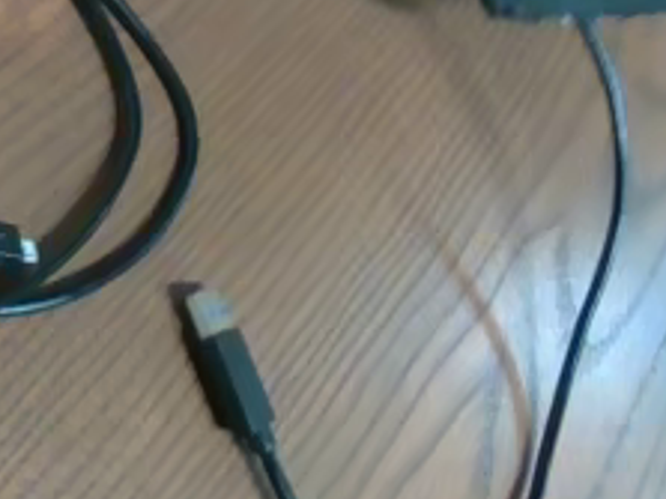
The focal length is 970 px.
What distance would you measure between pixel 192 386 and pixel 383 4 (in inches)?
7.17

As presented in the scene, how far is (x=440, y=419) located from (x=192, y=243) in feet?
0.340

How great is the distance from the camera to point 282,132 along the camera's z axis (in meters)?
0.309

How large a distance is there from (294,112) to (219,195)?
4.9 centimetres

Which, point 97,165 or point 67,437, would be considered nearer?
point 67,437

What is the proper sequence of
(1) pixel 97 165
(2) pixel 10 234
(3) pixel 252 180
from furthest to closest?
(3) pixel 252 180 → (1) pixel 97 165 → (2) pixel 10 234

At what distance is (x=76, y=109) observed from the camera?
0.255 meters

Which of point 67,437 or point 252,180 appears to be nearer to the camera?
point 67,437

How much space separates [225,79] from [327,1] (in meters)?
0.067

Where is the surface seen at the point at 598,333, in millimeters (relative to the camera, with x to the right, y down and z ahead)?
(100, 33, 401)

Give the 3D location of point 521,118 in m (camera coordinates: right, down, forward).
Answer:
(0.073, -0.052, 0.413)

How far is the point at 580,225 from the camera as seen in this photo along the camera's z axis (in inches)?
16.48

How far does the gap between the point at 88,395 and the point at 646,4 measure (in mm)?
223

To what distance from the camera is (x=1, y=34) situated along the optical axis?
0.245 meters

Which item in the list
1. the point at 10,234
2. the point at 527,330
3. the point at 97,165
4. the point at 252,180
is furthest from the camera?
the point at 527,330

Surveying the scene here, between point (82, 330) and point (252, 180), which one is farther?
point (252, 180)

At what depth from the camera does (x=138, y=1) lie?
0.285m

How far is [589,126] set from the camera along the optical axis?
0.451 m

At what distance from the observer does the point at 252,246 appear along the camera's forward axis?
0.930 feet

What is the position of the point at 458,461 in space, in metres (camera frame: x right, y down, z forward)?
(0.038, 0.067, 0.316)

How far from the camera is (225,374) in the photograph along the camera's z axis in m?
0.254

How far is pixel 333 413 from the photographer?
0.934 ft

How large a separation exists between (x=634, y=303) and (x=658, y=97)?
0.430 feet
